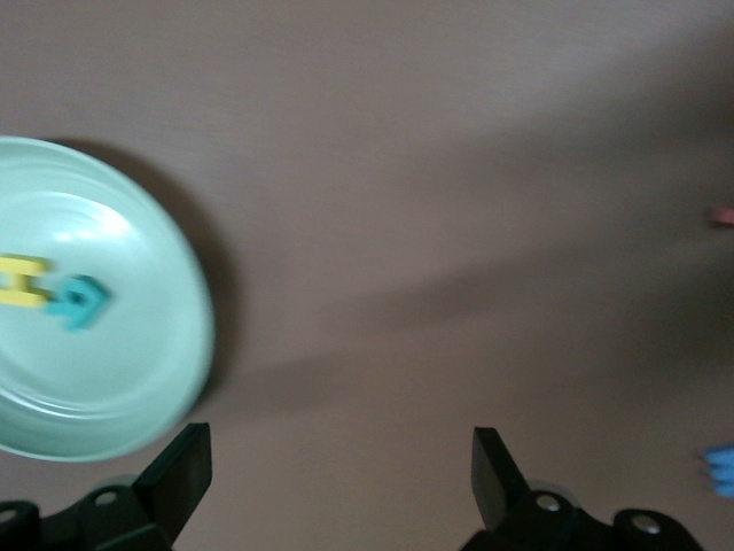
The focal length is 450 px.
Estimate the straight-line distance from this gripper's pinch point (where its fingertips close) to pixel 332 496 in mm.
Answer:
186

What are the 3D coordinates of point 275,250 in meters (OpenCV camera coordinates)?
(-0.059, -0.018, 0.276)

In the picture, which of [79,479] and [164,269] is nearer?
[164,269]

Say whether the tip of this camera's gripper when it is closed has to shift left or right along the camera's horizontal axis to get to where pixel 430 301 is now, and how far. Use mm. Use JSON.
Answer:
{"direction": "right", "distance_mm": 49}

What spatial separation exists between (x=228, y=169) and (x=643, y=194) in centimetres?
25.2

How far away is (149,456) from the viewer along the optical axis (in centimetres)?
31.5

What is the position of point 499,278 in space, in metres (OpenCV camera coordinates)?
(0.082, -0.001, 0.282)

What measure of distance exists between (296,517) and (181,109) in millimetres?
289

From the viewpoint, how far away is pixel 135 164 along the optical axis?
26.2 cm

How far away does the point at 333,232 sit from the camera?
0.898 feet

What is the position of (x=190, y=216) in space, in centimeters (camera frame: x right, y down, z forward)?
(-10.9, -3.9, 27.0)

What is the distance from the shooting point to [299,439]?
31.1cm

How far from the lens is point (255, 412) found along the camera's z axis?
0.305 m

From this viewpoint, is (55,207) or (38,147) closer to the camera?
(38,147)

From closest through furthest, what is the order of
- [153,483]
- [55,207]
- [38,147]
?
[153,483] < [38,147] < [55,207]

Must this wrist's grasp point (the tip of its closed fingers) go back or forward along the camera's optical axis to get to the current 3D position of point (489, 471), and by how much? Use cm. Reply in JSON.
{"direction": "back", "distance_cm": 3.7}

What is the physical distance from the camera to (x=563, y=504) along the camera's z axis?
0.103 metres

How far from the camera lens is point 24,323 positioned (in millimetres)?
282

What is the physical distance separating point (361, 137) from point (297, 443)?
210 millimetres

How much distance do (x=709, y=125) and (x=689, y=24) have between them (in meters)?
0.057

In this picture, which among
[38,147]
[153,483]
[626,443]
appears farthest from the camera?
[626,443]

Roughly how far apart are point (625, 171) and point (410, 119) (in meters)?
0.134

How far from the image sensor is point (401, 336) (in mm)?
292

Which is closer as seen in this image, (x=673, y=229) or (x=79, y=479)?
(x=673, y=229)

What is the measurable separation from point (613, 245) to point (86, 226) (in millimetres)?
324

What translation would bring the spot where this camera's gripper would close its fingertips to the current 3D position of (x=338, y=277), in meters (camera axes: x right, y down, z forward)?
(-0.010, -0.064, 0.116)

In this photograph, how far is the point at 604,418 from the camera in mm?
309
